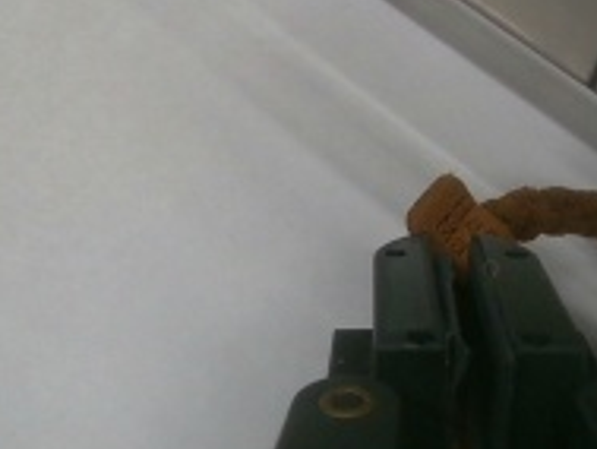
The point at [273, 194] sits 14.5 cm from the camera.
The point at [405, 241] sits 9.7 cm from the camera.
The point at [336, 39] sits 15.9 cm from the camera.
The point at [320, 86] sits 15.4 cm from the camera.
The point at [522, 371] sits 7.1 cm from the camera.
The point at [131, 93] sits 15.9 cm from the camera.
